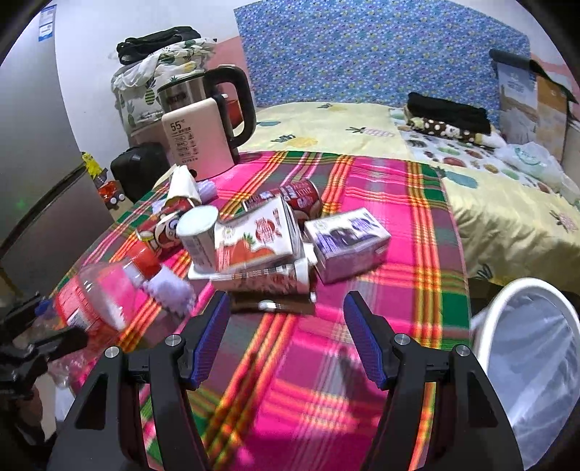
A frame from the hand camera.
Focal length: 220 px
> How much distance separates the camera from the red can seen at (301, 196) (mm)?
About 243 mm.
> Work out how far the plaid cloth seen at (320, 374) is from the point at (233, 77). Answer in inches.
Approximately 17.9 in.
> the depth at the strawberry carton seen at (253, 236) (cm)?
Roughly 17.9 cm.
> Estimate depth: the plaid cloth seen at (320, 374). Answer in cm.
14.5 cm, roughly.
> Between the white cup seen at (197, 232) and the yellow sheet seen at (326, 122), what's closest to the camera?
That would be the white cup.
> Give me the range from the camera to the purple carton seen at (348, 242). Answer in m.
Maybe 0.191 m.
